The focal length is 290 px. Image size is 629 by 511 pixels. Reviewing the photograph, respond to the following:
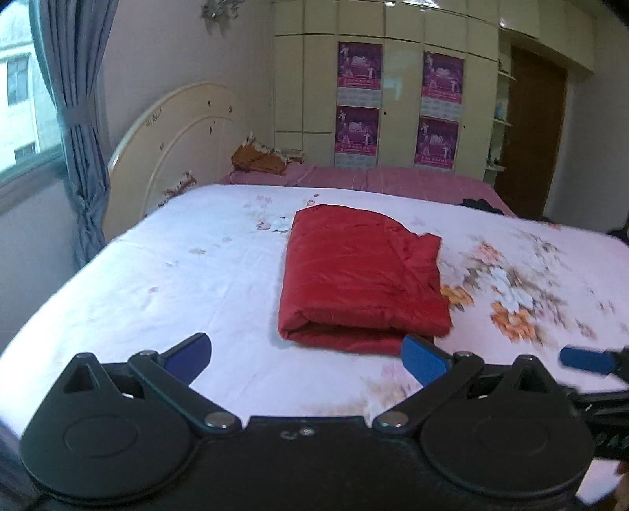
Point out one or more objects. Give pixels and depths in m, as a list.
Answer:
- floral bedsheet (157, 275): 0.510 m
- red padded garment (360, 275): 0.410 m

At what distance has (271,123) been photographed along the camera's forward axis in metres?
2.270

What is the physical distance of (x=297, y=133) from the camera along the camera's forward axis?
238.1 cm

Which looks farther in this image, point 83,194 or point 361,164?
point 361,164

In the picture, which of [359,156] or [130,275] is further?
[359,156]

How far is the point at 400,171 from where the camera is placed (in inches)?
76.39

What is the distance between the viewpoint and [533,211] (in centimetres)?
264.3

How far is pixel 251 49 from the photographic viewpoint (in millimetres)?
1623

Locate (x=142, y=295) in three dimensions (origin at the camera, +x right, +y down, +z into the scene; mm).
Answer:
(-292, 50, 462)

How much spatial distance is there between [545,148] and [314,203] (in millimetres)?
3198

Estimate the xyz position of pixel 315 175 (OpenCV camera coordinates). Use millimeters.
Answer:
(58, -632, 1951)

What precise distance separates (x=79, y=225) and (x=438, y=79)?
262.1 centimetres

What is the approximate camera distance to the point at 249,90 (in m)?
1.778

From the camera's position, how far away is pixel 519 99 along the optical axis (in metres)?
2.040

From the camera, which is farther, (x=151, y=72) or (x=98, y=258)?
(x=151, y=72)

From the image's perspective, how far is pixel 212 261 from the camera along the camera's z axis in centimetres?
55.1

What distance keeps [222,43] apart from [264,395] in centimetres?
182.7

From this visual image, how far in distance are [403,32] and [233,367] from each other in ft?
8.628
